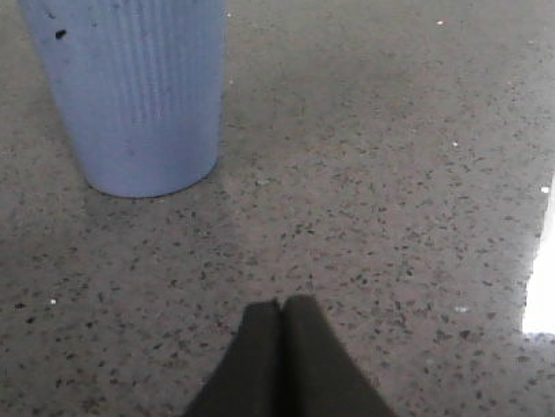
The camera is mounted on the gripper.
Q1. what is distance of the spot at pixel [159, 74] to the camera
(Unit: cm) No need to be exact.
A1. Around 23 cm.

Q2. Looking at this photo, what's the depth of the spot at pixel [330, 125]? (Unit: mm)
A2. Looks like 312 mm.

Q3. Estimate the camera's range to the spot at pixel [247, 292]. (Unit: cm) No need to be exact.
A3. 22 cm or so.

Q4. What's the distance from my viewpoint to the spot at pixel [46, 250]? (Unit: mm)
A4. 239 mm from the camera.

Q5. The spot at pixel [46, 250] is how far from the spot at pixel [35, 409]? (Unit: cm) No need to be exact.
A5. Close to 7 cm.

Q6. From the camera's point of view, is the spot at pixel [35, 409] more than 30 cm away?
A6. no

